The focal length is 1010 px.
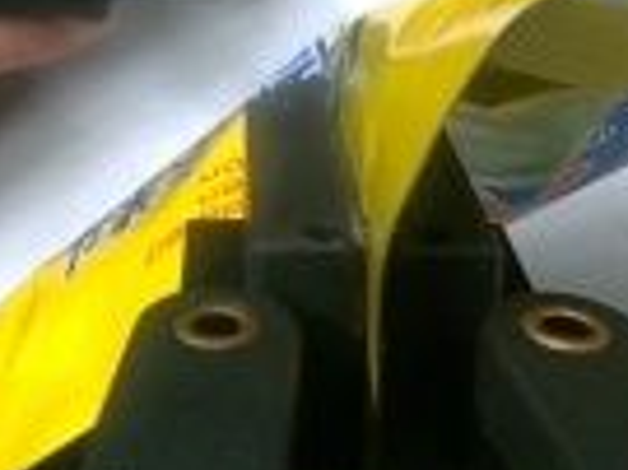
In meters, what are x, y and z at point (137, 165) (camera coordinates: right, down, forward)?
(-0.059, -0.023, 0.331)

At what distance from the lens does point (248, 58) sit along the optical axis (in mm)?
342

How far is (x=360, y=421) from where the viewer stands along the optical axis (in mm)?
85

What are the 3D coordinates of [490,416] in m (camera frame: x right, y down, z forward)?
(0.012, 0.013, 0.075)

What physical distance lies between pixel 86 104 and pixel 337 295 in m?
0.29

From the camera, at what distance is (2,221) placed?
1.098 ft

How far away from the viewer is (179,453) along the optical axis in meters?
0.06

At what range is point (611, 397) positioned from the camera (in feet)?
0.22

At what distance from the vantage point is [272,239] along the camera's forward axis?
8.2cm

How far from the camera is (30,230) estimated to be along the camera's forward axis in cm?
32.9

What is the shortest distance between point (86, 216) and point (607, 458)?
279mm

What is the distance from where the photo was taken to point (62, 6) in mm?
291

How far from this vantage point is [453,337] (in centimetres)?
8.5

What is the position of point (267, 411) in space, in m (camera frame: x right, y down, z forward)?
(-0.003, 0.011, 0.066)

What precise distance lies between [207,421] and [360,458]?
25 millimetres
